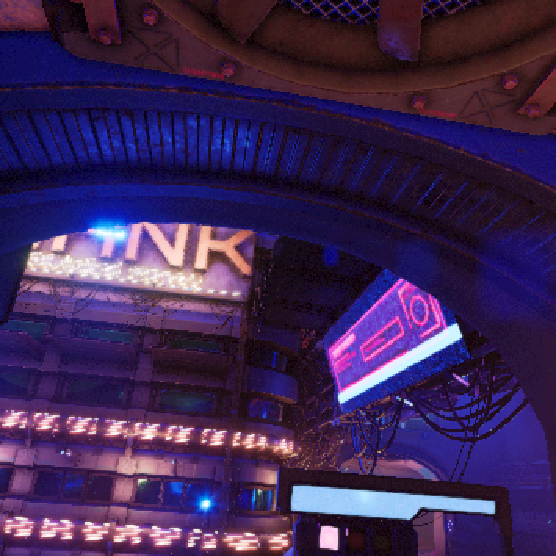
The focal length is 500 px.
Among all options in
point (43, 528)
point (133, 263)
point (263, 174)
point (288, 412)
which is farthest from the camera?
point (288, 412)

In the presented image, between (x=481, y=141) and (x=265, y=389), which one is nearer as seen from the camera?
(x=481, y=141)

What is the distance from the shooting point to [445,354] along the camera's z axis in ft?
53.1

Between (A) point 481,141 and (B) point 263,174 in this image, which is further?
(B) point 263,174

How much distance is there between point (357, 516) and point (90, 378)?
69.2ft

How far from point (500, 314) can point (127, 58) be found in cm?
839

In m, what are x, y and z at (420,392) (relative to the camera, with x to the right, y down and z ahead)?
(5.54, 4.37, 19.66)

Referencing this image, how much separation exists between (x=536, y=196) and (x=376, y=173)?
223 centimetres

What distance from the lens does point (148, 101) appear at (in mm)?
6108

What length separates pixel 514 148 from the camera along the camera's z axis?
21.2 feet

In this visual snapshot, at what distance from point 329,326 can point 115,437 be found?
1281 cm

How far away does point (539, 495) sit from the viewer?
47.2m

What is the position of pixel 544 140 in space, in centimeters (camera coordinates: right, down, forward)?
(357, -186, 658)

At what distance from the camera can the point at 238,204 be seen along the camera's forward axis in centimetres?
1007

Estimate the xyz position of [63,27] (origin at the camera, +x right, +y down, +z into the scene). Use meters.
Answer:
(-2.11, -2.48, 4.81)

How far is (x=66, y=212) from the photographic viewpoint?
969 centimetres

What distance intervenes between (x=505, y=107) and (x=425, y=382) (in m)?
16.0

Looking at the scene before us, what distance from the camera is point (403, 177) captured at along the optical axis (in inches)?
297

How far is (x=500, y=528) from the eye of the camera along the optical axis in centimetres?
1144

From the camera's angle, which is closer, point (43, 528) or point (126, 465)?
point (43, 528)

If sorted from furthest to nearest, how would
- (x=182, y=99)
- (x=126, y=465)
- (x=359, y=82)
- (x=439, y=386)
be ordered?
(x=126, y=465), (x=439, y=386), (x=182, y=99), (x=359, y=82)

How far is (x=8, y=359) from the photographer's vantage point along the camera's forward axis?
27575 mm

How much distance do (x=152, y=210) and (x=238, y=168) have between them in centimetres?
306
